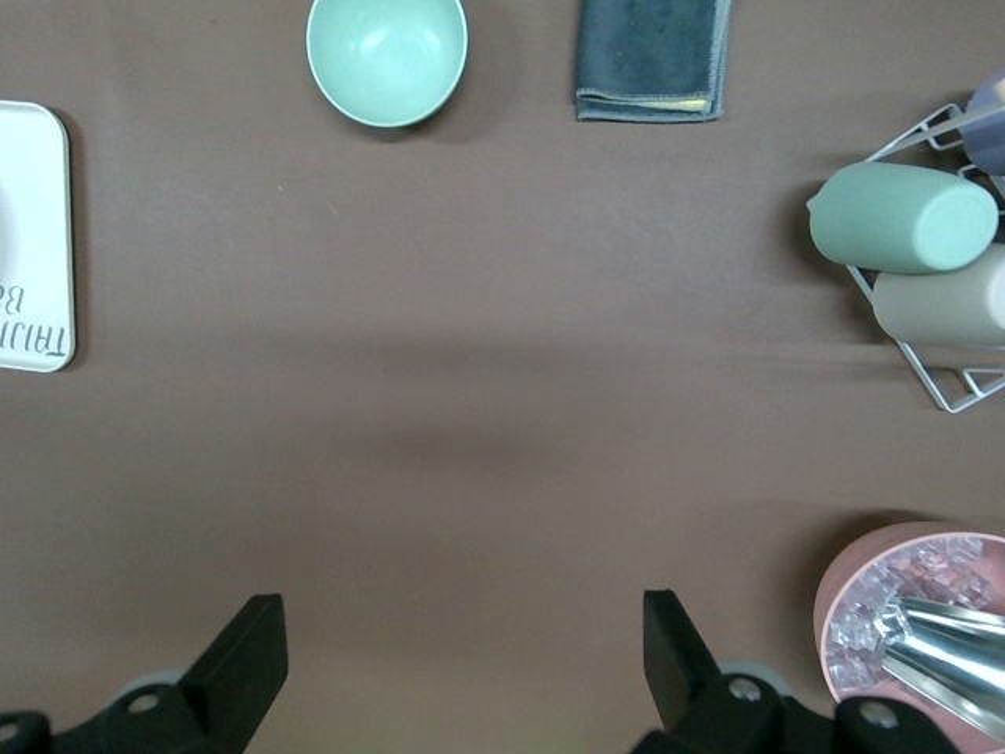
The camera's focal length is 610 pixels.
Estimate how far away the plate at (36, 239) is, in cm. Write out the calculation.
Physical size: about 26.6 cm
Opposite edges: (37, 106), (37, 371)
Size in pixels = 371 - 106 = 265 px
Depth = focal length * physical size / size in pixels = 610 * 26.6 / 265 = 61.2 cm
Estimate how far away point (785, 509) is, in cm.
56.8
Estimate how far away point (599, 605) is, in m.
0.605
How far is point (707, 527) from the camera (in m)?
0.580
